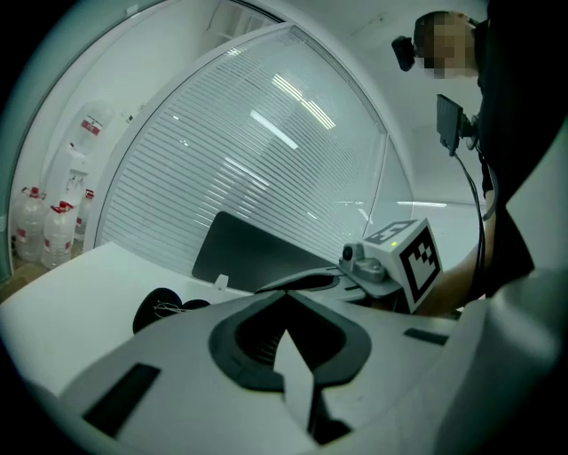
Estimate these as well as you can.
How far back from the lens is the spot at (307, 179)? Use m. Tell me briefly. I'd say 0.555 m.
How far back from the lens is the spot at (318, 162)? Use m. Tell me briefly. I'd say 0.576 m.
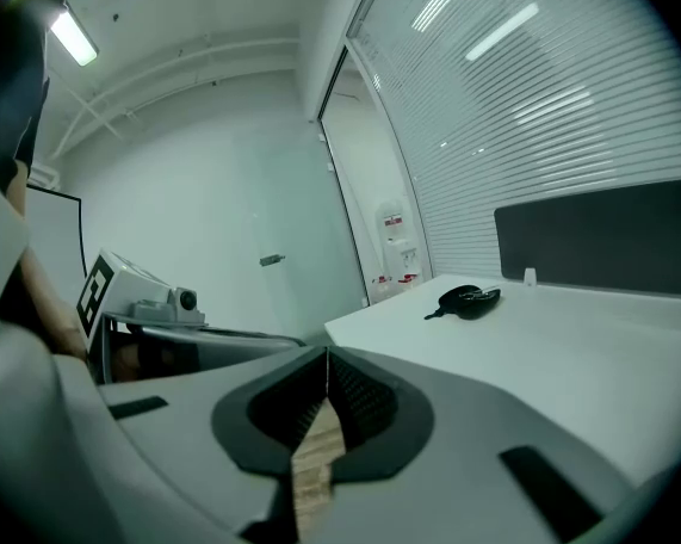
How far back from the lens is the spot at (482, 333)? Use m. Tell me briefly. I'd say 0.336 m.
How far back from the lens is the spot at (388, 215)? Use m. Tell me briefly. I'd say 1.894 m.
